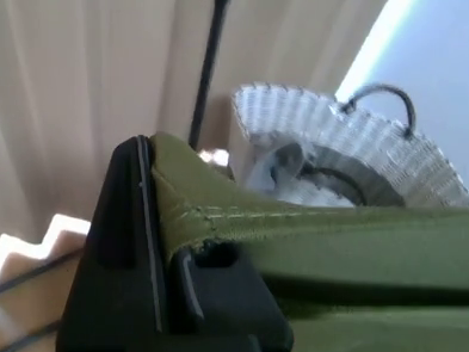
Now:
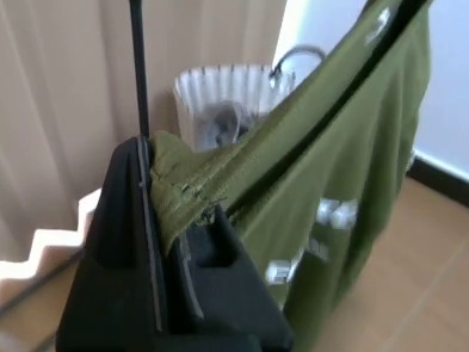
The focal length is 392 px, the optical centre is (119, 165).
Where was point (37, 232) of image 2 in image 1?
[56, 216]
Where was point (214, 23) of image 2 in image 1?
[291, 38]
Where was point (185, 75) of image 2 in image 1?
[248, 88]
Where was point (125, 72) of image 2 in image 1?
[186, 72]
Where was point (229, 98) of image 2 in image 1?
[289, 122]
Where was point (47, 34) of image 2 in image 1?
[115, 16]
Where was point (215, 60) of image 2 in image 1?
[281, 79]
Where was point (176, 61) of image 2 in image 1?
[241, 71]
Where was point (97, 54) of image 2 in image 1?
[161, 47]
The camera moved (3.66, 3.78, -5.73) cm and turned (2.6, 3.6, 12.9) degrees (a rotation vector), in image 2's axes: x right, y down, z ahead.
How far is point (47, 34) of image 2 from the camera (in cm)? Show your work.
Same point in image 1: (115, 16)
Lens distortion: small
Without the rotation = (115, 16) rotated by (-2.6, -3.6, -12.9) degrees = (60, 42)
Parallax in x = 60 − 47 = 13 px
Pixels from centre = 60 − 119 = -59 px
Depth = (focal length × move right − pixels from centre × move ahead) / parallax = (392 × 3.66 − (-59) × (-5.73)) / 13 = (1434.72 − 338.07) / 13 = 1096.65 / 13 = 84.4 cm
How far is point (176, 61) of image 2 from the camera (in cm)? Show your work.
Same point in image 1: (241, 71)
Lens distortion: small
Without the rotation = (241, 71) rotated by (-2.6, -3.6, -12.9) degrees = (192, 69)
Parallax in x = 192 − 176 = 16 px
Pixels from centre = 192 − 119 = 73 px
Depth = (focal length × move right − pixels from centre × move ahead) / parallax = (392 × 3.66 − 73 × (-5.73)) / 16 = (1434.72 − (-418.29)) / 16 = 1853.01 / 16 = 115.8 cm
